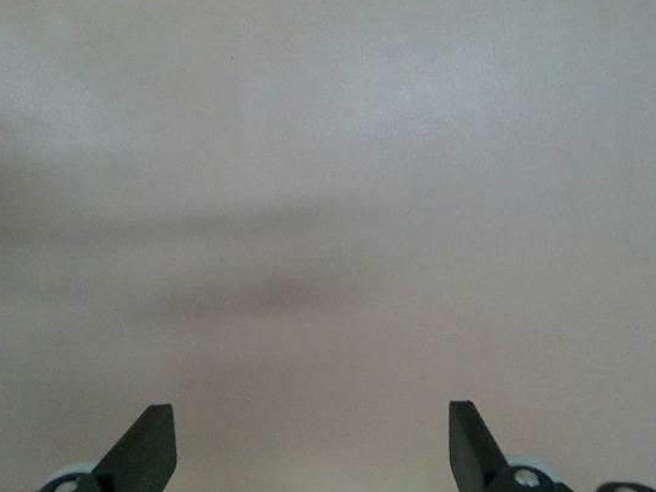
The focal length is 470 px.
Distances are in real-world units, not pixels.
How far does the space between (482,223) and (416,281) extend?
0.12 meters

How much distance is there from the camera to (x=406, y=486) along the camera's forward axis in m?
0.69

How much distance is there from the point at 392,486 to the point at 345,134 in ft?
1.69

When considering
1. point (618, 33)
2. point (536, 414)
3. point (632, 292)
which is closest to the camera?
point (618, 33)

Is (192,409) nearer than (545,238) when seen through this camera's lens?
No

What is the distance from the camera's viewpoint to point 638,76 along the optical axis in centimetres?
54.8

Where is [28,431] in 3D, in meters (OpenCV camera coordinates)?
(-0.437, 0.270, 0.693)

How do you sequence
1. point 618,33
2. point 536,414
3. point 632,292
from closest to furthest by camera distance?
point 618,33 < point 632,292 < point 536,414

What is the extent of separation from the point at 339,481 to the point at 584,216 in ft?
1.67

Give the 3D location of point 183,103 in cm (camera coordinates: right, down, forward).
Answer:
(-17.9, -17.8, 58.2)

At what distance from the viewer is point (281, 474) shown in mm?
694

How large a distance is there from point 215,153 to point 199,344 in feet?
0.86

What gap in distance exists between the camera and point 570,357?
0.63 metres

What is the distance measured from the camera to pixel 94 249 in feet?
2.06

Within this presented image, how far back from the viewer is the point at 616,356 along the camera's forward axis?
63.0 cm

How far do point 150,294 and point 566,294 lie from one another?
0.56m

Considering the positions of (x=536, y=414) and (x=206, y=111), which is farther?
(x=536, y=414)

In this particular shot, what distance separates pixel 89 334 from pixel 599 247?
27.59 inches

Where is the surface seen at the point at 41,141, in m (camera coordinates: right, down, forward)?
(-0.365, -0.133, 0.600)

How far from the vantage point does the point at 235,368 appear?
0.66 meters

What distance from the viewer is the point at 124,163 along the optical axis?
1.976 ft

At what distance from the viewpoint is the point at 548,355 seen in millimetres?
635
